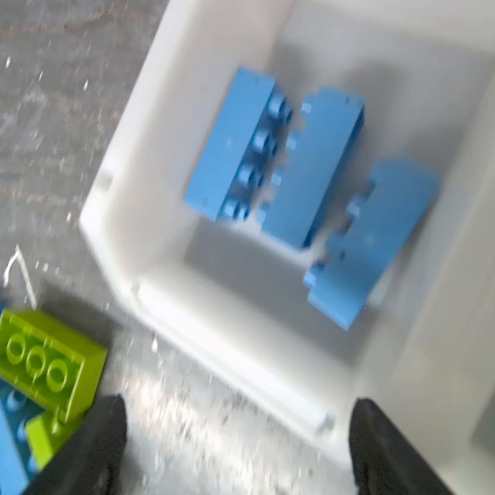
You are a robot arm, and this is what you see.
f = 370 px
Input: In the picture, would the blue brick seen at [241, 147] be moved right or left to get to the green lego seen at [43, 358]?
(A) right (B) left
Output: (B)
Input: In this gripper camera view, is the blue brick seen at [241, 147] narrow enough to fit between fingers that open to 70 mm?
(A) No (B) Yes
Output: (B)
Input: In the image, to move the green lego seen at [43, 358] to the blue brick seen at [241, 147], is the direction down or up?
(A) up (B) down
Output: (A)
